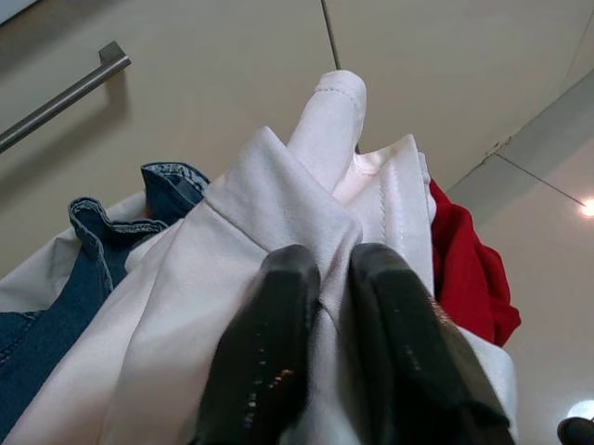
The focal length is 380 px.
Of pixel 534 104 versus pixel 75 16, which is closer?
pixel 75 16

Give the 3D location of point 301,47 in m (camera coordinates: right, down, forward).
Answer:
(0.001, -0.175, 0.372)

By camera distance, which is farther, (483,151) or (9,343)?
(483,151)

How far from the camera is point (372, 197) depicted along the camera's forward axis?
125 millimetres

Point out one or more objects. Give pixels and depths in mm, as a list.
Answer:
- white garment (279, 241): 109 mm

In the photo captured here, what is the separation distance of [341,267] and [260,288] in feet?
0.099

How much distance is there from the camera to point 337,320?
0.086 meters

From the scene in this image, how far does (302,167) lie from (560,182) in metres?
0.897

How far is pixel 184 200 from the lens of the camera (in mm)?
274

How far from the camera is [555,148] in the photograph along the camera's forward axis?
33.21 inches

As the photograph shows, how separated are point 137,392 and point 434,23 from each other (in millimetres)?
503

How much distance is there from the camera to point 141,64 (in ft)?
0.966

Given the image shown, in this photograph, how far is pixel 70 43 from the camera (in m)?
0.258

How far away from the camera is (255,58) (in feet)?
1.149

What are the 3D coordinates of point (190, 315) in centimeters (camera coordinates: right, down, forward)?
(-3.0, 2.5, 10.4)

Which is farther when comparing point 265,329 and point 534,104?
point 534,104

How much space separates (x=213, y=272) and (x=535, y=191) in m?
0.893

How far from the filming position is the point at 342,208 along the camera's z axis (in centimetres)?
11.3
